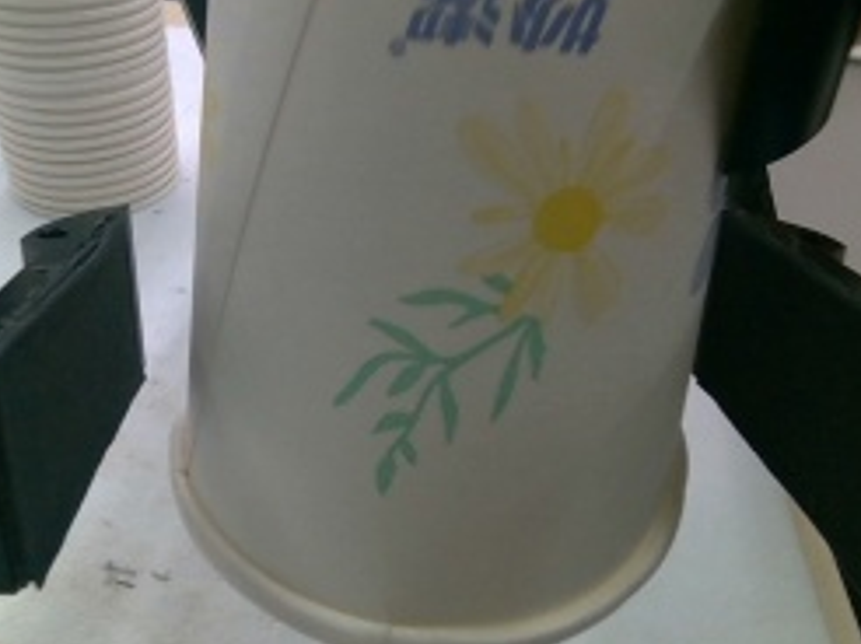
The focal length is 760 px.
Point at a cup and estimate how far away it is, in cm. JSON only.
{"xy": [481, 19], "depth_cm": 5.5}
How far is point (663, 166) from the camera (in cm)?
6.1
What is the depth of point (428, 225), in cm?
6.1
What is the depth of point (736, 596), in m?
0.181
